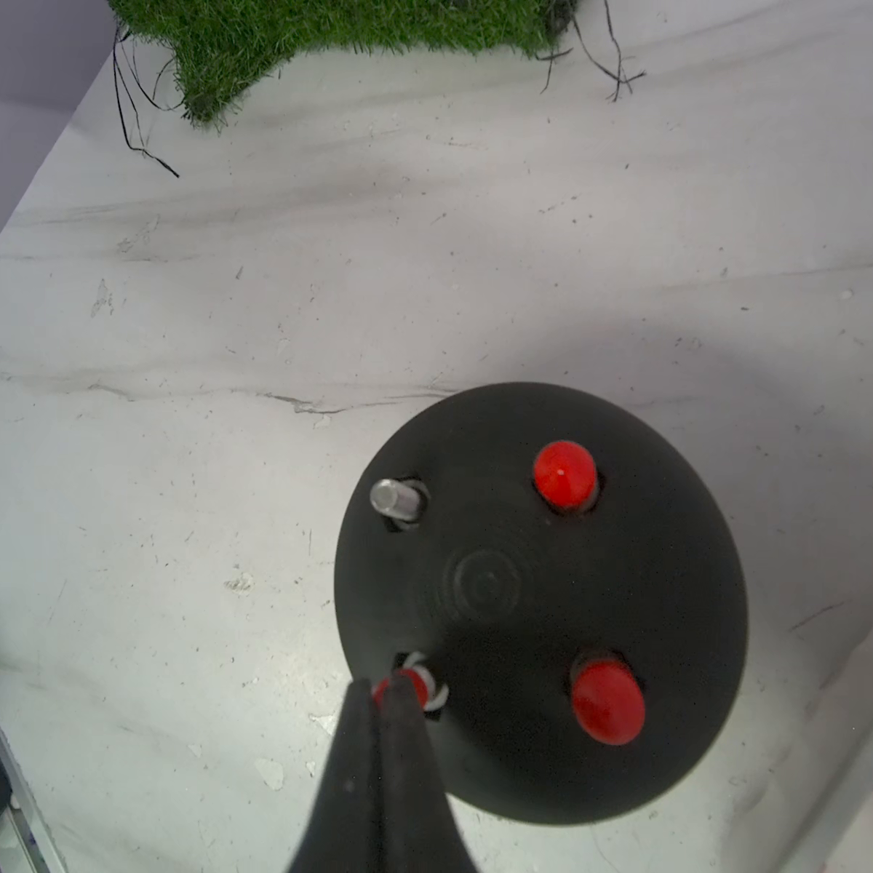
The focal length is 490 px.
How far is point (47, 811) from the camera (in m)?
0.28
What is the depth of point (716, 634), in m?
0.10
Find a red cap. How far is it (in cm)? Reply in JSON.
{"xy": [565, 468], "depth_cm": 9.8}
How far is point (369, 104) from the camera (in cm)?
31.1
